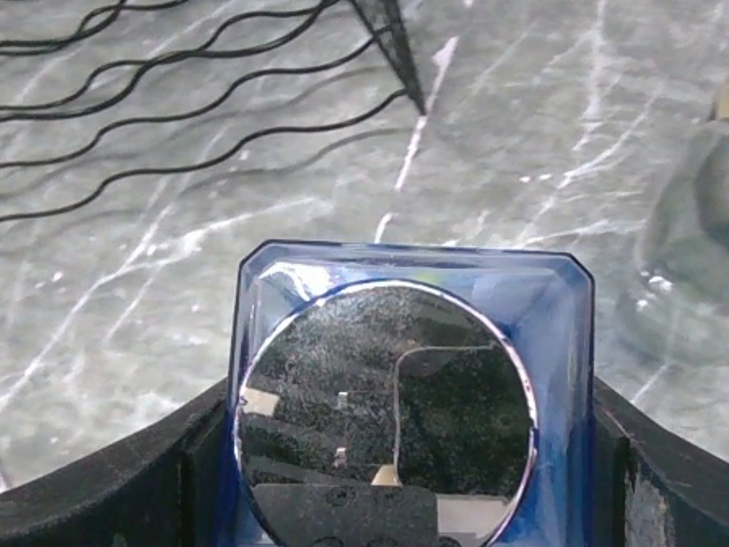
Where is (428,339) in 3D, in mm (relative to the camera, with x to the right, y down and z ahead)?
(10, 10, 106)

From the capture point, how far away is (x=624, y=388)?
359 mm

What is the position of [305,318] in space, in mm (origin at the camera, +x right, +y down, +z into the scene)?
(-9, 7, 110)

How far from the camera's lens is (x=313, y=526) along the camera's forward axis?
102 millimetres

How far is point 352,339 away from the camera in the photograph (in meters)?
0.108

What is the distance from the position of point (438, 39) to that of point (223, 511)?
36.3 cm

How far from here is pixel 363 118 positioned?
0.422 metres

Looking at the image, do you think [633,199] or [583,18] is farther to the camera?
[583,18]

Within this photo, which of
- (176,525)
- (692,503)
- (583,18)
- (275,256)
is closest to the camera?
(692,503)

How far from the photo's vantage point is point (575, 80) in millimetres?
396

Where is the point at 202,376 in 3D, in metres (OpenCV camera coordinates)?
(-0.095, 0.062, 0.432)

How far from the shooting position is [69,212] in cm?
48.0

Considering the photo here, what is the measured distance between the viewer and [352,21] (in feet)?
1.454

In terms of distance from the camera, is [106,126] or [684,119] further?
[106,126]

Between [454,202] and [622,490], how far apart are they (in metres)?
0.319

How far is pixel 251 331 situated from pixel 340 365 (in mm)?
22

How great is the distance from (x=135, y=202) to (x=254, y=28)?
133 millimetres

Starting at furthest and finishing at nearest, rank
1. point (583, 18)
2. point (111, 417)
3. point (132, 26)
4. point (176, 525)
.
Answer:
point (132, 26), point (111, 417), point (583, 18), point (176, 525)

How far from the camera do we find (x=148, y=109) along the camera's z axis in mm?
476

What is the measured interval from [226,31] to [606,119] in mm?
246

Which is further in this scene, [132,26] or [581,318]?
[132,26]

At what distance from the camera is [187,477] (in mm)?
103
